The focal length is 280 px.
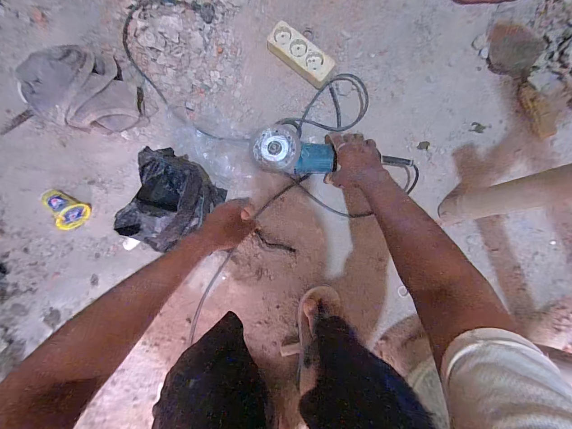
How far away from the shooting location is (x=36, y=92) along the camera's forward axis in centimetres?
55.5

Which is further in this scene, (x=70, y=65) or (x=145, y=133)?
(x=145, y=133)

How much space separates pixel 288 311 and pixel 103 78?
0.659m

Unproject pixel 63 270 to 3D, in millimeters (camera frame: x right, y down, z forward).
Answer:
(-549, 137, 686)

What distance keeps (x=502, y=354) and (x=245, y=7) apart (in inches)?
30.43

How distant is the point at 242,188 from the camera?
665mm

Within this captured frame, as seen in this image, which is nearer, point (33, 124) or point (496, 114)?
point (496, 114)

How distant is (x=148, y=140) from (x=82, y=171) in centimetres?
18.0

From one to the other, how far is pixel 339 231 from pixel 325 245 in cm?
4.7

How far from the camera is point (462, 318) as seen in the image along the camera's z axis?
0.986 feet

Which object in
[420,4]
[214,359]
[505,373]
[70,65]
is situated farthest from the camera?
[420,4]

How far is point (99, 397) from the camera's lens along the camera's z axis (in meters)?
0.674

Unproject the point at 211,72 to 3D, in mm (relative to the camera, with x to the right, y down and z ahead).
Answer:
(-177, -337, 659)

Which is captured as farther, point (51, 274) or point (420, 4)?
point (51, 274)

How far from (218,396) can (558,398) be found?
31.4cm

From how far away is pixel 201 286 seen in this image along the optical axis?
0.652m

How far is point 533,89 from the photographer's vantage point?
23.74 inches

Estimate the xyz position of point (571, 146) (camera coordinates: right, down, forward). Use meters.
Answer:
(0.647, -0.154, 0.630)

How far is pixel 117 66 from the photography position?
0.664 m

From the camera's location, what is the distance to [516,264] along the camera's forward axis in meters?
0.634

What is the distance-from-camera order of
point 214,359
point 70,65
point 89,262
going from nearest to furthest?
point 214,359, point 70,65, point 89,262

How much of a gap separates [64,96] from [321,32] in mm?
563

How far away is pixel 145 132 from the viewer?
2.225 ft
